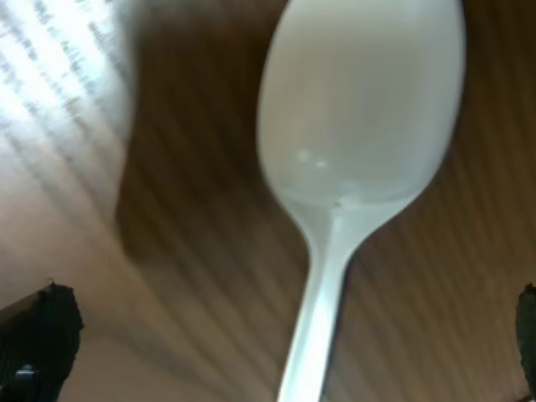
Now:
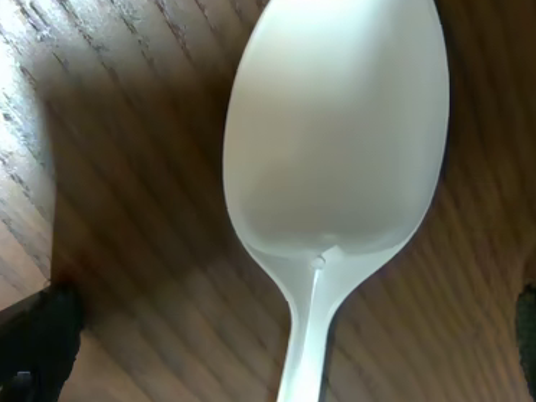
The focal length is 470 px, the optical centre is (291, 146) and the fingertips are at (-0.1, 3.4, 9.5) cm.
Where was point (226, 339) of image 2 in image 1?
[250, 276]
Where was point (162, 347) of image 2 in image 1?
[193, 279]
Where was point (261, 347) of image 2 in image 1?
[282, 289]
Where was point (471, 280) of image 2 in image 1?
[476, 238]
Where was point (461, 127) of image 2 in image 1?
[473, 94]
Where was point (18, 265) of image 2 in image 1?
[75, 200]
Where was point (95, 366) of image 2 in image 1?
[136, 294]
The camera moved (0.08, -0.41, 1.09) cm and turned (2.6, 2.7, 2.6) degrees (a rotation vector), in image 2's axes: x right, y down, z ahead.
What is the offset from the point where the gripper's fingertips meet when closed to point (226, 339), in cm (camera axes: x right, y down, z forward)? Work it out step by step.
In image 1: (250, 276)
Lens distortion: small
With the camera's turn undone = (250, 276) rotated by (-2.6, -2.7, -2.6) degrees = (233, 302)
Parallax in y = 302 − 339 = -37 px
Pixels from centre = 302 − 146 = 156 px
Depth = (focal length × move down − pixels from centre × move ahead) ÷ parallax = (470 × (-0.41) − 156 × 1.09) ÷ (-37) = (-192.7 − 170.04) ÷ (-37) = -362.74 ÷ (-37) = 9.8 cm
Right of the camera = (x − centre x) × depth ÷ focal length = (226 − 291) × 9.8 ÷ 470 = -1.4 cm
Down from the camera = (y − centre y) × depth ÷ focal length = (339 − 146) × 9.8 ÷ 470 = 4.0 cm
From the fingertips = (right, down, depth) − fingertips = (-1.4, 4.0, 9.8) − (-0.1, 3.4, 9.5) = (-1.3, 0.6, 0.3) cm
If I closed now, would that point be between the fingertips? yes
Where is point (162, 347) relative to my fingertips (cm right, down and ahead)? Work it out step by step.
In image 1: (193, 279)
Lens distortion: small
With the camera's turn undone = (193, 279) rotated by (-2.6, -2.7, -2.6) degrees = (175, 309)
Parallax in y = 309 − 347 = -38 px
Pixels from centre = 309 − 146 = 163 px
Depth = (focal length × move down − pixels from centre × move ahead) ÷ parallax = (470 × (-0.41) − 163 × 1.09) ÷ (-38) = (-192.7 − 177.67) ÷ (-38) = -370.37 ÷ (-38) = 9.7 cm
Right of the camera = (x − centre x) × depth ÷ focal length = (162 − 291) × 9.7 ÷ 470 = -2.7 cm
Down from the camera = (y − centre y) × depth ÷ focal length = (347 − 146) × 9.7 ÷ 470 = 4.1 cm
From the fingertips = (right, down, depth) − fingertips = (-2.7, 4.1, 9.7) − (-0.1, 3.4, 9.5) = (-2.6, 0.7, 0.2) cm
If I closed now, would that point be between the fingertips? maybe
